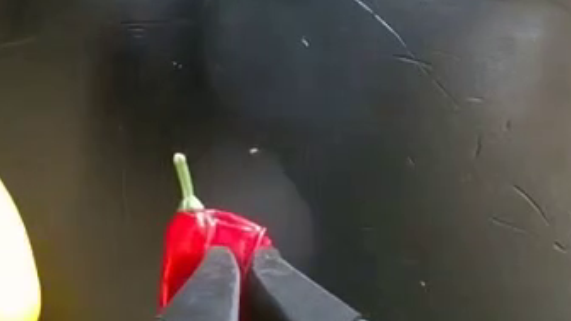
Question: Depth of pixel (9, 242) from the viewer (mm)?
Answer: 89 mm

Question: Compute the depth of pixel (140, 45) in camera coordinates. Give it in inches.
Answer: 6.2 in

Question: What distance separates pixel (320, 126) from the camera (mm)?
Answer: 155 mm

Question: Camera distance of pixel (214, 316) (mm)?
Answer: 74 mm

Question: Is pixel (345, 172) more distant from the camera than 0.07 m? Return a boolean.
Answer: true

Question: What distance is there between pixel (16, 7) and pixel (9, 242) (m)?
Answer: 0.098 m

